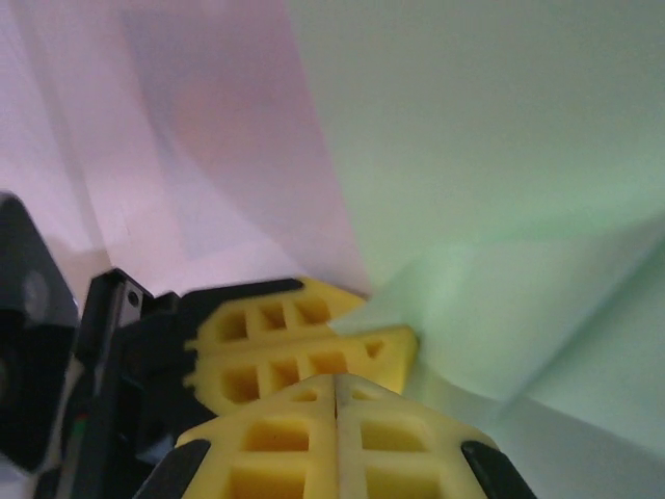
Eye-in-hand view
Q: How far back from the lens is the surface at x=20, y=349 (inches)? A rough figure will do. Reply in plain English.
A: In camera coordinates, the surface at x=20, y=349 has a depth of 4 in.
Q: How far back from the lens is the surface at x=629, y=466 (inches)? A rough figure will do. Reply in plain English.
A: In camera coordinates, the surface at x=629, y=466 has a depth of 3 in.
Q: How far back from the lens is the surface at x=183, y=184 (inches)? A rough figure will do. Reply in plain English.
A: In camera coordinates, the surface at x=183, y=184 has a depth of 10 in.
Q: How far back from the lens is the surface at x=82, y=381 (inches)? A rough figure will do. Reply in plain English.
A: In camera coordinates, the surface at x=82, y=381 has a depth of 5 in.
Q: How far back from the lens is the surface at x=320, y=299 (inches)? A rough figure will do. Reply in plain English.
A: In camera coordinates, the surface at x=320, y=299 has a depth of 5 in.
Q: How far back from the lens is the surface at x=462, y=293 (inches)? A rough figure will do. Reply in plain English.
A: In camera coordinates, the surface at x=462, y=293 has a depth of 4 in.
